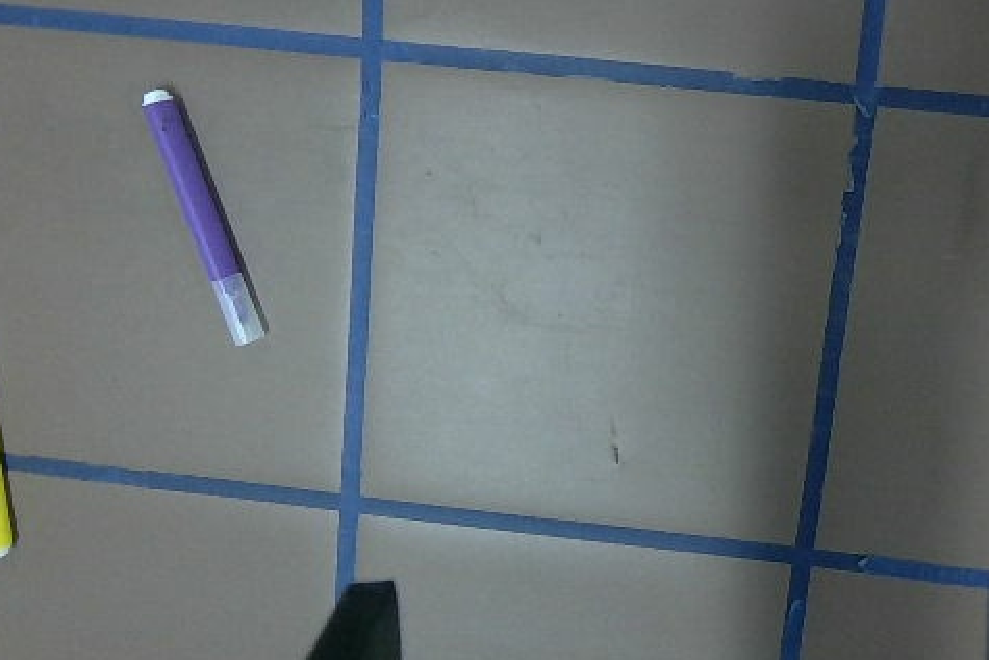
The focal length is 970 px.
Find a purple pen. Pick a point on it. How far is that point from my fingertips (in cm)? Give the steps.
Where the fingertips would meet: at (688, 597), depth ≈ 16.0 cm
Purple pen: at (165, 121), depth ≈ 47.3 cm
Ahead = object depth − fingertip depth = 47.3 − 16.0 = 31.3 cm
Right of the fingertips ≈ -23.2 cm
Down from the fingertips ≈ -12.1 cm
Distance = √(ahead² + right² + down²) = √(31.3² + (-23.2)² + (-12.1)²) = 40.8 cm
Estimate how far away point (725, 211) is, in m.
0.475
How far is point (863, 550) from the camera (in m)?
0.502
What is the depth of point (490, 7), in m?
0.465
